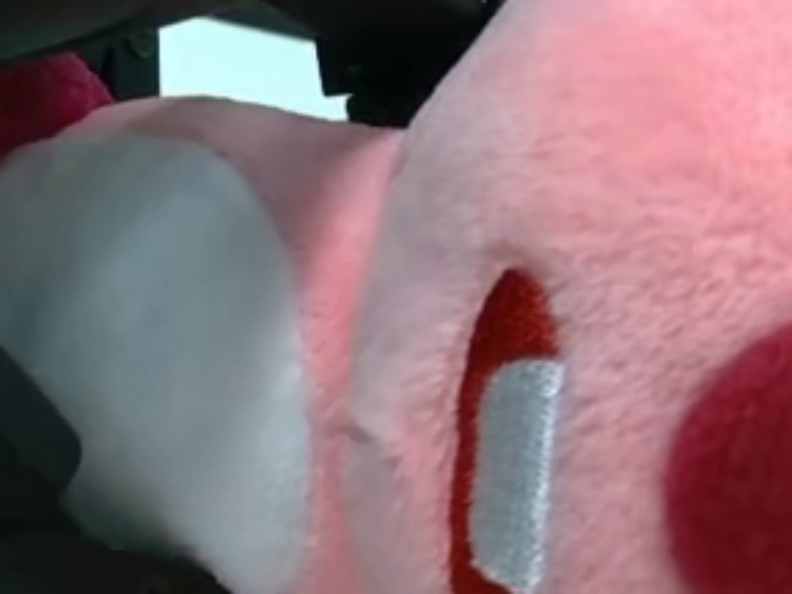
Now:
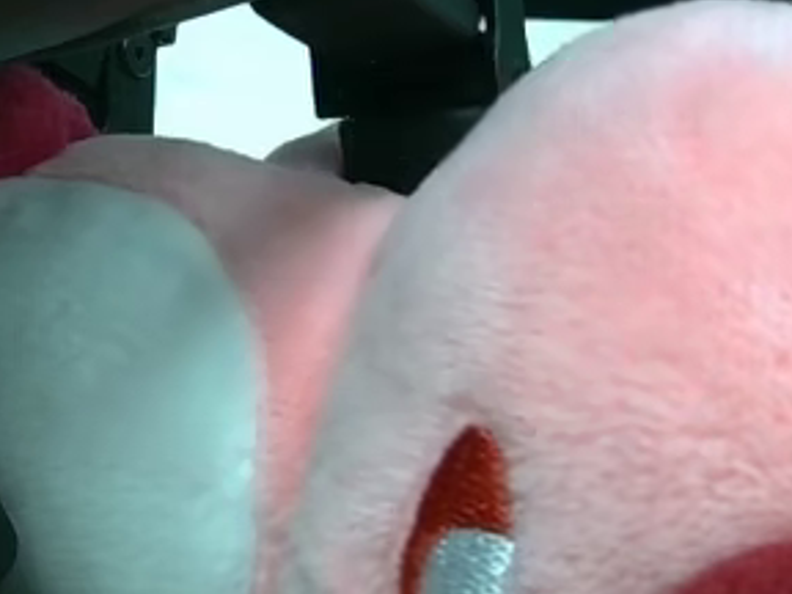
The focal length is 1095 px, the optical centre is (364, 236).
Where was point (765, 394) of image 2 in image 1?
moved
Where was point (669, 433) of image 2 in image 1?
moved
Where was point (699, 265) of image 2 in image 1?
moved
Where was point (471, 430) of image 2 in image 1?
moved
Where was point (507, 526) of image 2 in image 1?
moved
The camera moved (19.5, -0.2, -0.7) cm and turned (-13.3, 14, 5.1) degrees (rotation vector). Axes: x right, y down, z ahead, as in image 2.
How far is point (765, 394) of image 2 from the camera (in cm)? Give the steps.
In image 1: it moved, so can't triangulate
Depth by eye ≈ 6.4 cm
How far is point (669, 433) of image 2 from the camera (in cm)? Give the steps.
In image 1: it moved, so can't triangulate
Depth by eye ≈ 6.6 cm
